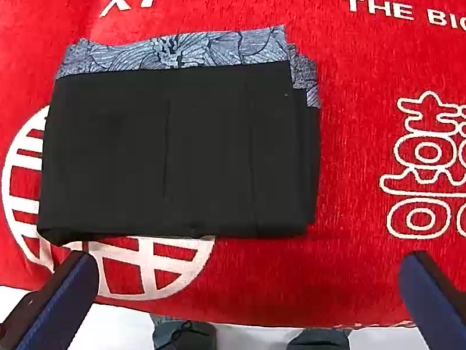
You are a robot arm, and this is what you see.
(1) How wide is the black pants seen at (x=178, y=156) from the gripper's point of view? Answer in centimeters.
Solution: 19.9 cm
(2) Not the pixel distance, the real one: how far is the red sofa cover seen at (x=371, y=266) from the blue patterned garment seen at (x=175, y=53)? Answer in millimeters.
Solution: 306 mm
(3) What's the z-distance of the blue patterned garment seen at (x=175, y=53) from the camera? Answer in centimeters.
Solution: 34.6 cm
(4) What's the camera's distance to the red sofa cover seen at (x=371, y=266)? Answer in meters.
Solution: 0.363 m
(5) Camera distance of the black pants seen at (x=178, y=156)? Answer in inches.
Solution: 12.7 in
